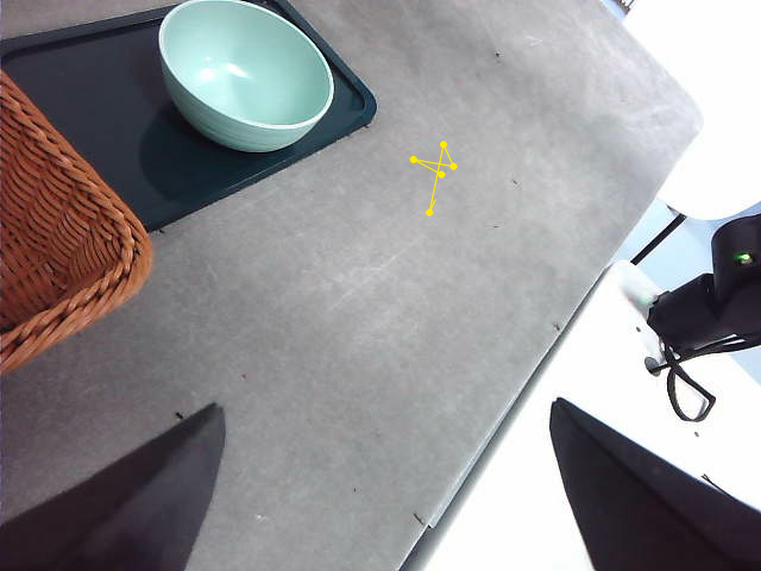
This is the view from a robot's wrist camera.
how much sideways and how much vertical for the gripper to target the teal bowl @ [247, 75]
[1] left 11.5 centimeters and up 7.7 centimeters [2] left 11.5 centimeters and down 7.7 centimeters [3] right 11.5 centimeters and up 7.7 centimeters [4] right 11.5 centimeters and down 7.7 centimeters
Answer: [1] left 11.5 centimeters and up 7.7 centimeters
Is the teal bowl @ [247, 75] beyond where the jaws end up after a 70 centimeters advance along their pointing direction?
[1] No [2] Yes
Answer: [1] No
